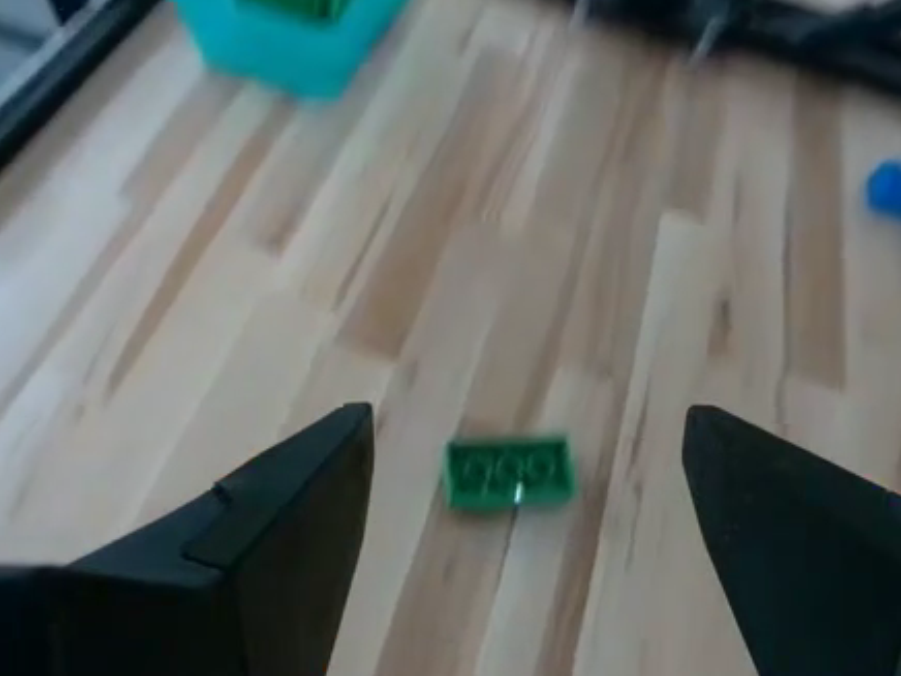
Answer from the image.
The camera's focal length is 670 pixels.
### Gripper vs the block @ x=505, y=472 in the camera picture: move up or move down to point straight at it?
down

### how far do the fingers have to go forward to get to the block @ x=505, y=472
approximately 19.9 cm

